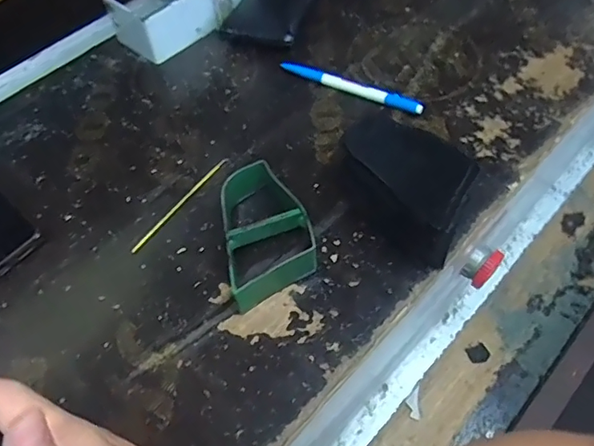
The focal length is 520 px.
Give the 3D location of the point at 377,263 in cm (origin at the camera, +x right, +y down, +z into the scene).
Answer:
(5.7, 2.8, 36.6)

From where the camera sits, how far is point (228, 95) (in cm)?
48.3

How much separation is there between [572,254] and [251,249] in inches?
19.85

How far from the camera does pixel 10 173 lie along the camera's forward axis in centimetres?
43.7

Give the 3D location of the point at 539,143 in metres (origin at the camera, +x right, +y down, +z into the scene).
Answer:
(0.195, -0.063, 0.419)

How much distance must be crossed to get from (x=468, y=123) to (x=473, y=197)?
88 mm

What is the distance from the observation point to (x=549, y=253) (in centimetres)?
69.2

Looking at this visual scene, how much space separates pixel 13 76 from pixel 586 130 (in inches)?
26.55

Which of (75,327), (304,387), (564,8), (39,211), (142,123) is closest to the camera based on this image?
(304,387)

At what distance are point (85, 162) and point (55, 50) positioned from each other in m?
0.176

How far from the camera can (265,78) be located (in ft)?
1.625

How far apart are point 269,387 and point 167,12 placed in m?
0.363

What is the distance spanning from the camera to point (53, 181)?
43.0 centimetres

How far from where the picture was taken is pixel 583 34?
19.44 inches

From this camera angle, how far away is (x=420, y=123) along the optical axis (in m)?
0.442

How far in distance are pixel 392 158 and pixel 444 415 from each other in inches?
14.08

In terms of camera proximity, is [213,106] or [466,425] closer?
[213,106]

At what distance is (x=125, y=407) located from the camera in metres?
0.318

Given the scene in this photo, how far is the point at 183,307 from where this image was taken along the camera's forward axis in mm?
356

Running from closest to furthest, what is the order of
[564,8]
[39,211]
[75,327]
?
[75,327]
[39,211]
[564,8]

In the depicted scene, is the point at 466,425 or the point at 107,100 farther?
the point at 466,425

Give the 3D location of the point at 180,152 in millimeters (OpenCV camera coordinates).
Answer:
(-98, -60, 441)

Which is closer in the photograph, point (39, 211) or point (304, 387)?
point (304, 387)
